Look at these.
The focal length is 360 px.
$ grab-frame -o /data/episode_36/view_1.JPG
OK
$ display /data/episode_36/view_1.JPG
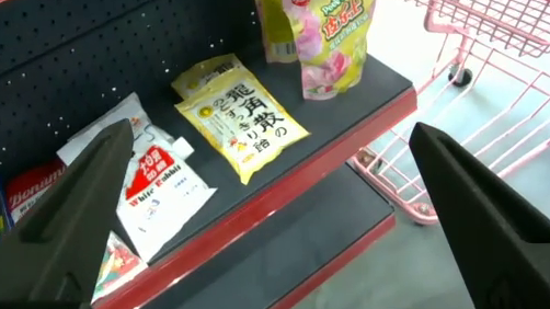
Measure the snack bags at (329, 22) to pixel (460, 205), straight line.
476 millimeters.
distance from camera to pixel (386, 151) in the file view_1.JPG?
1116 millimeters.
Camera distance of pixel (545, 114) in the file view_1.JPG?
1166 millimeters.
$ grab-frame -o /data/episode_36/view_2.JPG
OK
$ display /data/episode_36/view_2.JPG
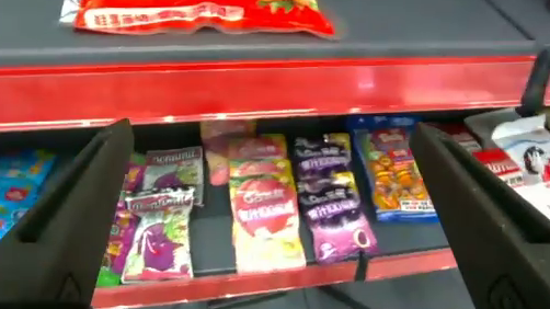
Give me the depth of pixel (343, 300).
960 millimeters.
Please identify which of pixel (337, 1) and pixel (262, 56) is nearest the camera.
Pixel (262, 56).
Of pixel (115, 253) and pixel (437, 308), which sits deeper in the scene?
Pixel (437, 308).
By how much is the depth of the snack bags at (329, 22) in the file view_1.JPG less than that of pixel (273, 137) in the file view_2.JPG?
189 millimeters.
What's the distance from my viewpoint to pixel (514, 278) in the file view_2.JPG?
83 millimeters.
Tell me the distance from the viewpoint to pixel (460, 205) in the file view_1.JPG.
104 millimeters.
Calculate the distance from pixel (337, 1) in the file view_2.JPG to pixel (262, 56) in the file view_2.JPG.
102 millimeters.
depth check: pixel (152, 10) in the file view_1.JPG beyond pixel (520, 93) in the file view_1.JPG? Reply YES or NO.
NO.
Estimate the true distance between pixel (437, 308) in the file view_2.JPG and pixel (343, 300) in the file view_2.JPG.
260 millimeters.
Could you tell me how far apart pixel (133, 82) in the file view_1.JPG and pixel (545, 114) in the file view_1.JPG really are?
1199 millimeters.
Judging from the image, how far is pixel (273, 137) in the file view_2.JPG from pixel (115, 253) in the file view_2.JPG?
354 millimeters.
